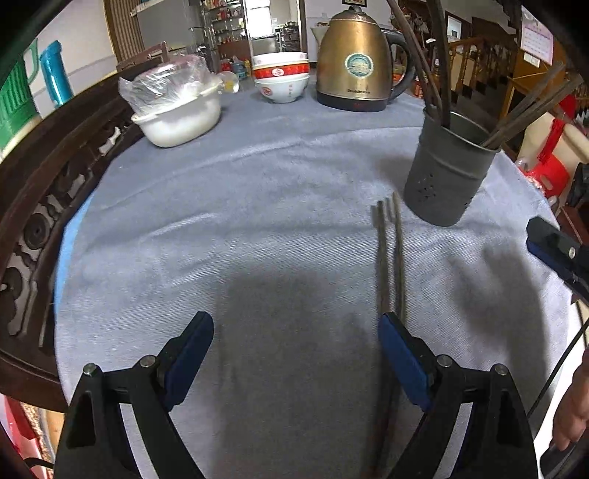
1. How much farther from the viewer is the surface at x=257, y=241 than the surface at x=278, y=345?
About 51 mm.
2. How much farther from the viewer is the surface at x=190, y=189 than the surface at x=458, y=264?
About 82 mm.
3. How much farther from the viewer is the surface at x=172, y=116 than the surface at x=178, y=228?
About 60 mm.
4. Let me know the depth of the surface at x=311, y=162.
About 265 mm.
